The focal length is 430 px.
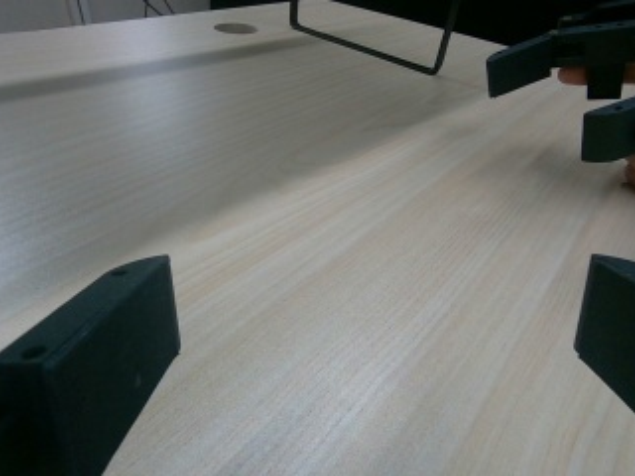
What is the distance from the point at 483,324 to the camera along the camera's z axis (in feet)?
0.668

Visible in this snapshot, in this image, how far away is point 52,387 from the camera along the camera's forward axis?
57 millimetres

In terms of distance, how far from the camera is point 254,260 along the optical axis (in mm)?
229

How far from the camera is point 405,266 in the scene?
23.4 centimetres

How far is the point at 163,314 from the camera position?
0.086m

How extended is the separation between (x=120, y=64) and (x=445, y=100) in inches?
13.68

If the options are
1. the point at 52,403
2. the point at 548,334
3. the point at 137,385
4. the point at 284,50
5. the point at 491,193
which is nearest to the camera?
the point at 52,403

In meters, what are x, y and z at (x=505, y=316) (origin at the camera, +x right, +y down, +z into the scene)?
(0.093, 0.039, 0.209)

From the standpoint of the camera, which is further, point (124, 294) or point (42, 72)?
point (42, 72)

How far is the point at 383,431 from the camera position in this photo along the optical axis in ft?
0.510

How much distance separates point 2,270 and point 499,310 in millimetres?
240

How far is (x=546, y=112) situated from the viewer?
18.62 inches

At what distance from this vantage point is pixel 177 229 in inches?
9.67

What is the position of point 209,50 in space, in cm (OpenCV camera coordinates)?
(-13.1, -22.8, 53.0)

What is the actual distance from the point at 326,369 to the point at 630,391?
0.117m

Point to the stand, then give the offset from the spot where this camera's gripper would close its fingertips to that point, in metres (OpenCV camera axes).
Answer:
(376, 50), offset (0.067, -0.269, 0.482)

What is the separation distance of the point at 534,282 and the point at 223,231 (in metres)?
0.177

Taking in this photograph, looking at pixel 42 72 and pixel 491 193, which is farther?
pixel 42 72
